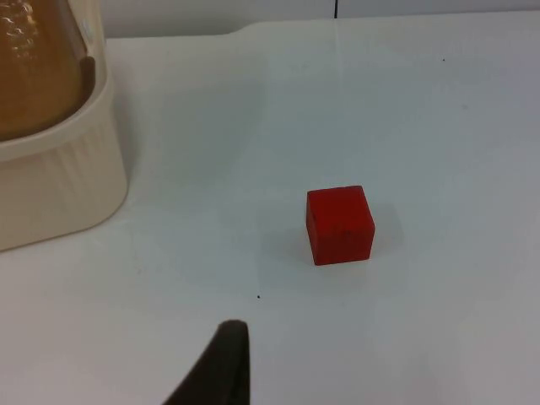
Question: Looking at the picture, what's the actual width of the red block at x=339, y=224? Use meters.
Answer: 0.060

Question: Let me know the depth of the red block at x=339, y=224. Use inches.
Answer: 16.8

